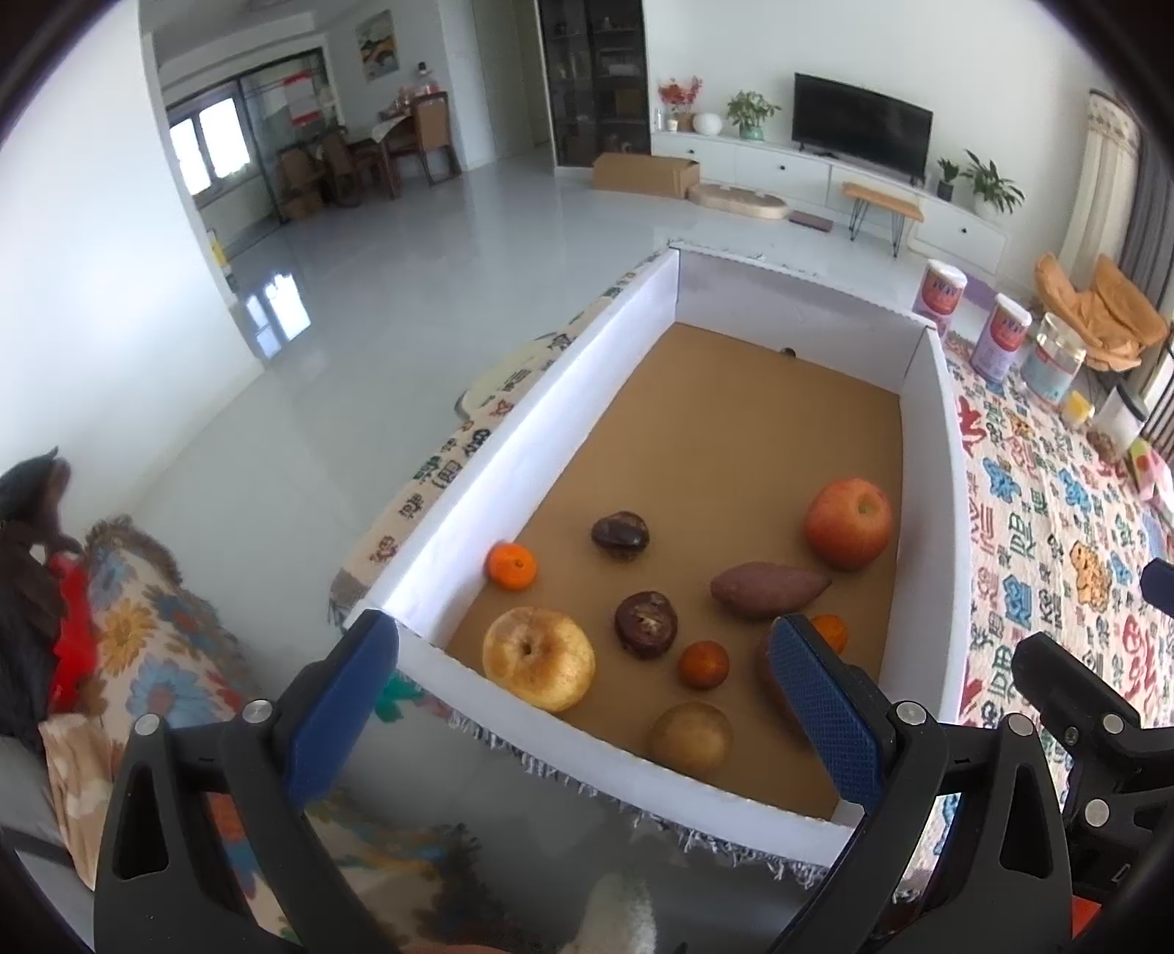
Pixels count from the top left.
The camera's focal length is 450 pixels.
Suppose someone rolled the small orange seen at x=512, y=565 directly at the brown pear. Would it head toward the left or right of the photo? Right
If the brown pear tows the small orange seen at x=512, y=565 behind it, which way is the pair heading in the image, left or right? Right
